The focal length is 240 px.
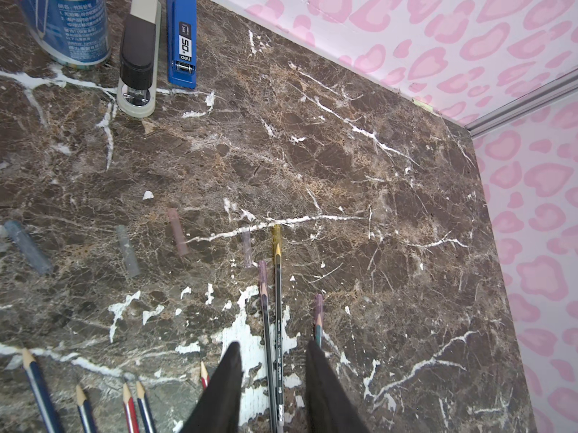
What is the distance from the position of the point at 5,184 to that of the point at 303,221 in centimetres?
30.2

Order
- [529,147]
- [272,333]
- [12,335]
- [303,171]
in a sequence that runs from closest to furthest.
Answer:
[12,335] → [272,333] → [303,171] → [529,147]

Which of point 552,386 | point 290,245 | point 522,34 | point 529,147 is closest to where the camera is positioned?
point 290,245

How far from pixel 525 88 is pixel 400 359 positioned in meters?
0.647

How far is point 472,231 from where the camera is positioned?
1.855 feet

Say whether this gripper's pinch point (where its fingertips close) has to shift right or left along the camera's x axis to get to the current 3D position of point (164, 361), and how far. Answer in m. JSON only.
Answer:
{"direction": "left", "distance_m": 0.111}

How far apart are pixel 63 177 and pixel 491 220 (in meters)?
0.869

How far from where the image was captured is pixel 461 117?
67.9cm

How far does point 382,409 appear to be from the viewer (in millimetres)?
336

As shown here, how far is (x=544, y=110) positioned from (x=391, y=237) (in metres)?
0.531

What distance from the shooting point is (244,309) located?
0.886 feet

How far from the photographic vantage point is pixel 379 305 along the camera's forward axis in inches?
14.79

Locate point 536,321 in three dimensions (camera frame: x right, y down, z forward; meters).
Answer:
(0.556, 0.222, 0.588)

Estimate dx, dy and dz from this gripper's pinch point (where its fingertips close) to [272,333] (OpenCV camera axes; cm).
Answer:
(-1.3, 7.7, 18.5)

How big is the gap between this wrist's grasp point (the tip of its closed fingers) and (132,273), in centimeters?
19.2

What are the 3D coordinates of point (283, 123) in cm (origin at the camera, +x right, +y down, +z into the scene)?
(-1.0, -12.9, 36.0)

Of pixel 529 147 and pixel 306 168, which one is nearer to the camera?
pixel 306 168

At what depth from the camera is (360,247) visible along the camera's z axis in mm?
382

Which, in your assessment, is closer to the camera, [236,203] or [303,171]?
[236,203]

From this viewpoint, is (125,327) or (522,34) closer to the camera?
(125,327)

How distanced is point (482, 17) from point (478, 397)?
615mm

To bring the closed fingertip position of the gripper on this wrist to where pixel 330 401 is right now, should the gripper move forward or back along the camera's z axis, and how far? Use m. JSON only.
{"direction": "back", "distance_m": 0.027}

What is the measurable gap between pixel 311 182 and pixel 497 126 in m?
0.627

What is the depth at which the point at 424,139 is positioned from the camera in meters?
0.553

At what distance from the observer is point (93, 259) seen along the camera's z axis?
0.210 metres

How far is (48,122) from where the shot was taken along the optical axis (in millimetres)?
214

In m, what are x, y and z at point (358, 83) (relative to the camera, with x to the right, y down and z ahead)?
(0.132, -0.242, 0.479)
